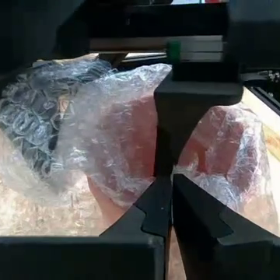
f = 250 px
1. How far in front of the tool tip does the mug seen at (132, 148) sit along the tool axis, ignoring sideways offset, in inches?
1.1 inches from the fingertips.
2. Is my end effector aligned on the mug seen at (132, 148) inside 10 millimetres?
No.
